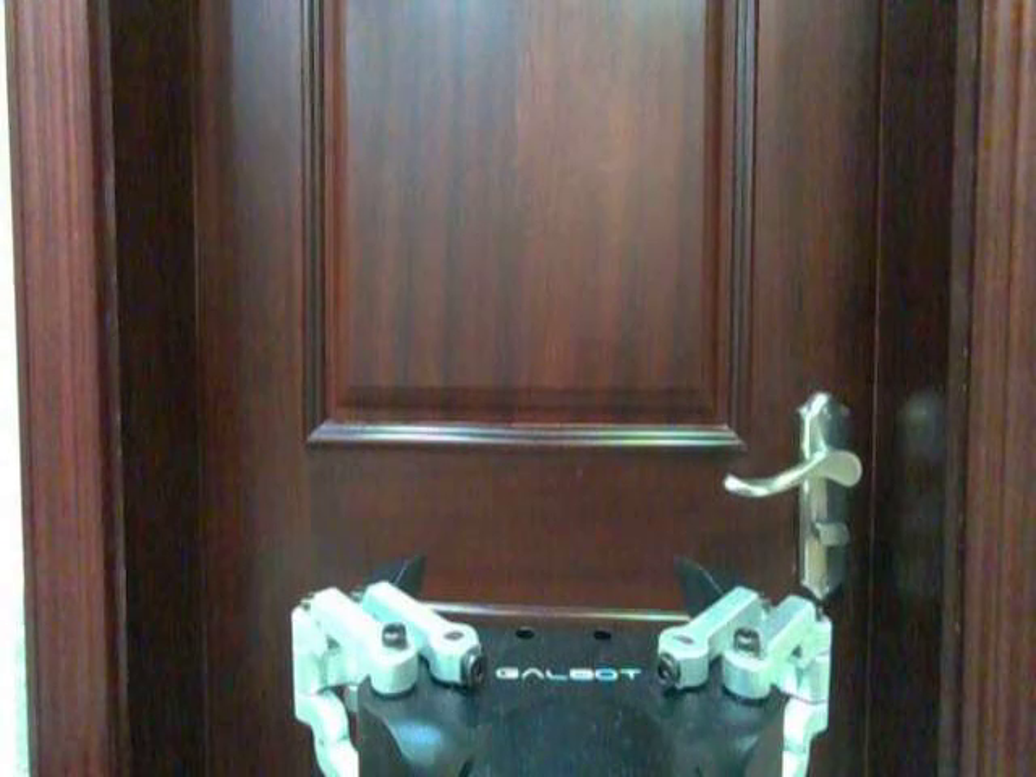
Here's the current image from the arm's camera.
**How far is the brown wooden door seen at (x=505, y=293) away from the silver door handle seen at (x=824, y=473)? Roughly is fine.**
32 centimetres.

